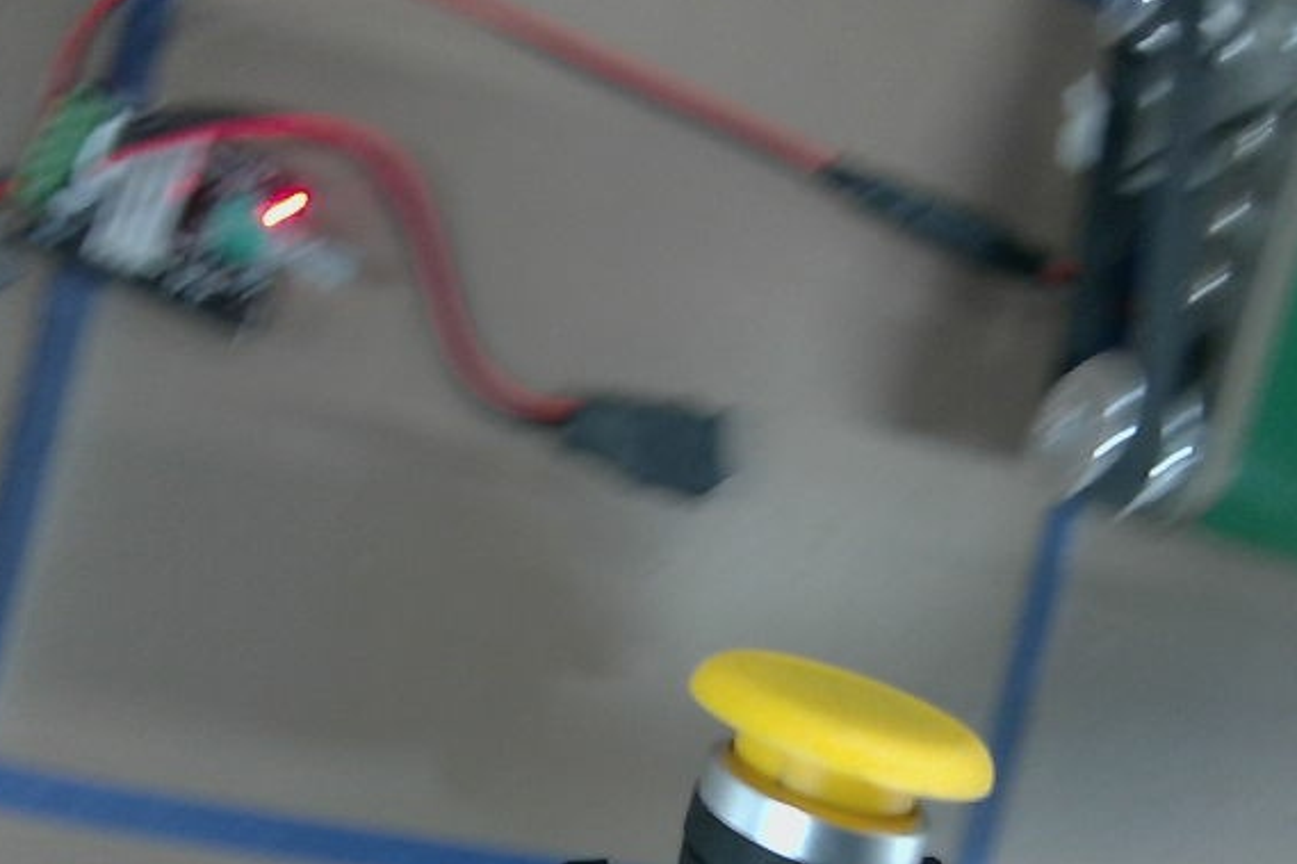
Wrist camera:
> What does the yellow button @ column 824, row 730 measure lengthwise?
1.6 inches.
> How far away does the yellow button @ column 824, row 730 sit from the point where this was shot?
5.1 inches.
